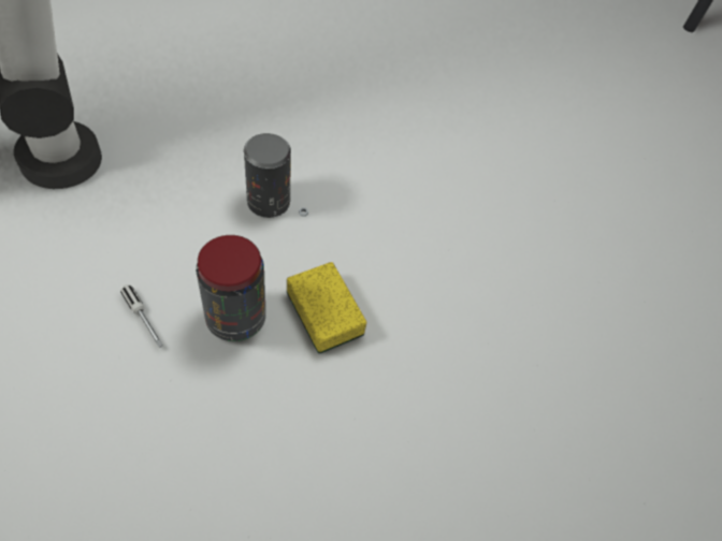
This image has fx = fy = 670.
I want to know how far the sponge @ column 326, row 307 is from the camera.
A: 281.6cm
B: 91.5cm
C: 160.5cm
B
I want to know how far the can @ column 268, row 174 is from the camera.
A: 25.4cm
B: 49.0cm
C: 94.5cm
C
I want to know how far the screwdriver @ column 139, row 309 is from the camera.
A: 91.3cm
B: 57.1cm
A
